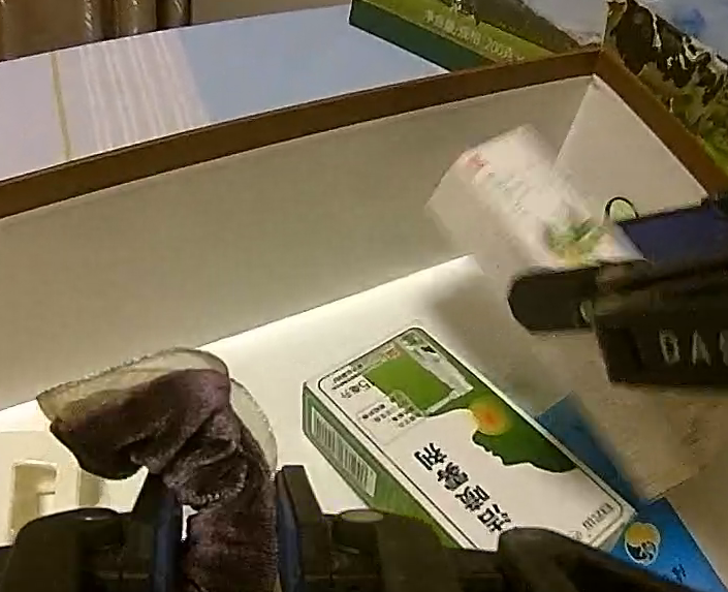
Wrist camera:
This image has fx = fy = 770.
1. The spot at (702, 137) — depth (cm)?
Roughly 39.9cm.
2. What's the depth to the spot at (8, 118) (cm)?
Roughly 36.9cm.
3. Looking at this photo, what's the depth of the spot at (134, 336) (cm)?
Roughly 27.5cm.
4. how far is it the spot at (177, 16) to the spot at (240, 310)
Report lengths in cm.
Roughly 117.2cm.
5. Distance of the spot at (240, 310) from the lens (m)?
Roughly 0.298m.
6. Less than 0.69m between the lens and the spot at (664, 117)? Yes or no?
Yes.
